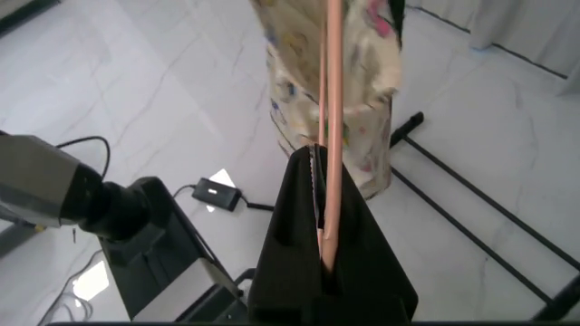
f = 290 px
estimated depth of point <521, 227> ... 943 millimeters
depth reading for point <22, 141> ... 336 millimeters
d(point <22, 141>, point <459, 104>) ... 1369 millimeters
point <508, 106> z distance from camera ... 1150 millimeters
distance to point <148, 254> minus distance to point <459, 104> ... -733 millimeters
